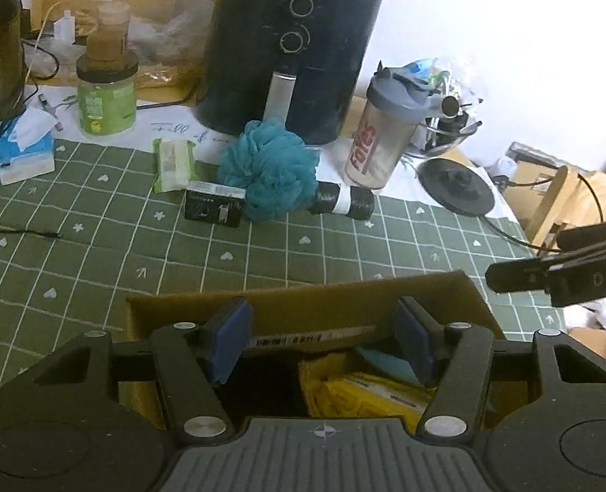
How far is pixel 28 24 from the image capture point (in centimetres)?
65.6

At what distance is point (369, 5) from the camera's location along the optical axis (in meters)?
0.499

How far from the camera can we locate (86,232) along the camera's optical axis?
45.0 cm

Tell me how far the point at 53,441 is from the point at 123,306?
0.382 meters

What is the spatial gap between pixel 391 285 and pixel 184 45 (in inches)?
26.35

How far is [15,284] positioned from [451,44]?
0.984m

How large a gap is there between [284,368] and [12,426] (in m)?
0.264

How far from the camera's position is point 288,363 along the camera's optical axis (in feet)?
1.021

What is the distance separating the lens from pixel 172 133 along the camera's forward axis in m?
0.617

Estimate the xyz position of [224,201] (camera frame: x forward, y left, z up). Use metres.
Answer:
(0.487, 0.096, 0.053)

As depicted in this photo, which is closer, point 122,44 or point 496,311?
point 122,44

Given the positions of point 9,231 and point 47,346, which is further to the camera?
point 9,231

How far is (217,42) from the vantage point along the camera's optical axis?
0.546 metres

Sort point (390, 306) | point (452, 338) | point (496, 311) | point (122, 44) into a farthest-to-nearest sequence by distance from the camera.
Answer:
point (496, 311) > point (122, 44) > point (390, 306) > point (452, 338)

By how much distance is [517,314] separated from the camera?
0.535 m

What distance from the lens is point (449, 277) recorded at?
0.318m

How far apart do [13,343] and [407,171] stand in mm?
656

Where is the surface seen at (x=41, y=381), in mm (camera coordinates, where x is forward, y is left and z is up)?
(73, 58, -31)

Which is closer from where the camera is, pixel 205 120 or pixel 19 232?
pixel 19 232

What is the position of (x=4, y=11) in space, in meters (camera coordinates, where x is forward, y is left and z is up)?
(0.399, 0.448, 0.327)

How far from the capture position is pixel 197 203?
0.487m

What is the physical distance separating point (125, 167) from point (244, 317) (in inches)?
19.42

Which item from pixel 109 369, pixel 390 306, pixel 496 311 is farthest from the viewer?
pixel 496 311
